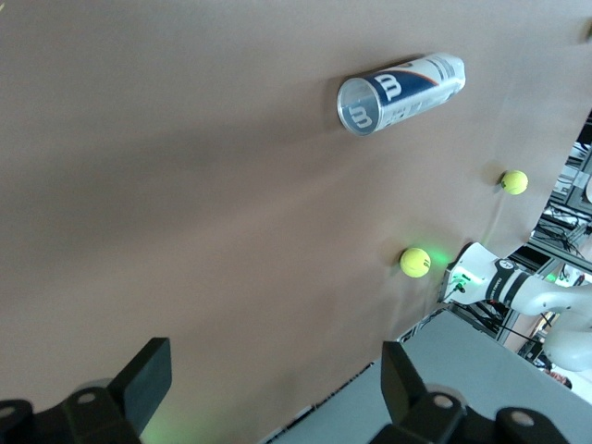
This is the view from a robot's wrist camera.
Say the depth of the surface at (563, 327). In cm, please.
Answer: ~96.5 cm.
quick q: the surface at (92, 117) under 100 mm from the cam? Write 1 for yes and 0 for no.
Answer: 0
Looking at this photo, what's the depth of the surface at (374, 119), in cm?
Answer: ~47.8 cm.
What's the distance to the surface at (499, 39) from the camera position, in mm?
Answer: ~694 mm.
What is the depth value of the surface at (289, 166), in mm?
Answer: ~490 mm.
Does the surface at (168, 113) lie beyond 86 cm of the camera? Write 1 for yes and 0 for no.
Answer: 0
